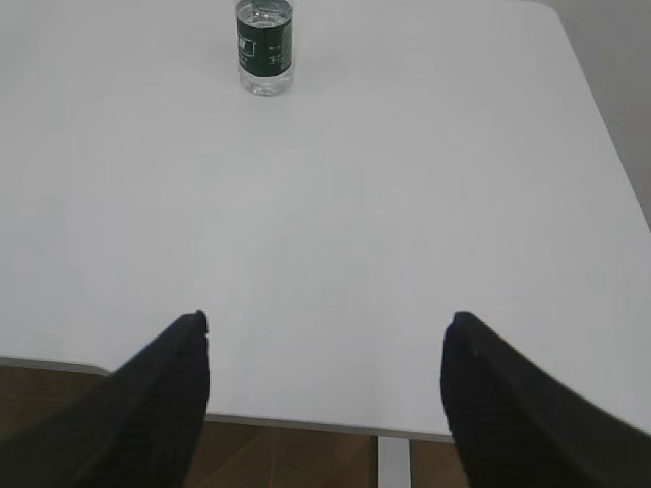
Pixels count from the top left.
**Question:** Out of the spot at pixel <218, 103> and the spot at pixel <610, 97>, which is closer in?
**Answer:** The spot at pixel <218, 103>

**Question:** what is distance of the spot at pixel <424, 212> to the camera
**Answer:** 17.7 inches

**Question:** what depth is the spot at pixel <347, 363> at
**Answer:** 14.1 inches

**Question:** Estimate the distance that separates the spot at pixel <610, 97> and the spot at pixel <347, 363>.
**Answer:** 28.2 inches

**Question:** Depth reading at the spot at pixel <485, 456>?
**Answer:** 3.7 inches

